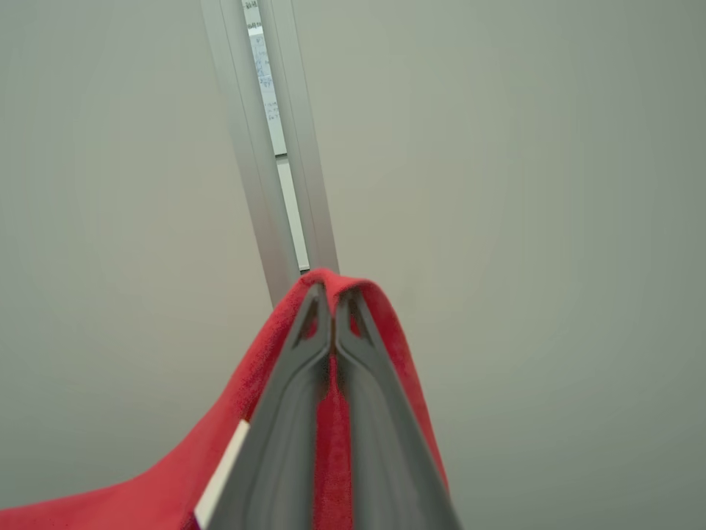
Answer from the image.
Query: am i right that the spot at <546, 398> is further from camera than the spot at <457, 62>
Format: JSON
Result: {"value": true}
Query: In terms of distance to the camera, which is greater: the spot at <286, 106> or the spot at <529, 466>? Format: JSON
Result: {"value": "spot at <529, 466>"}
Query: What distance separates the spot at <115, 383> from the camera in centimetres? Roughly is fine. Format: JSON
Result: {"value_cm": 42}
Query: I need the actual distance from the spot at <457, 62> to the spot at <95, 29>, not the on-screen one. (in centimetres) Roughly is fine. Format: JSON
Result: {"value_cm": 34}
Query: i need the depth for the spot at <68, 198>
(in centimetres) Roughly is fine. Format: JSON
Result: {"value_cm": 36}
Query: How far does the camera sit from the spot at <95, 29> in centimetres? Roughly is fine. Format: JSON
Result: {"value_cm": 32}
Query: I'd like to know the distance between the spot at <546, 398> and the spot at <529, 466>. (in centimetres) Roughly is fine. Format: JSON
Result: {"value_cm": 9}
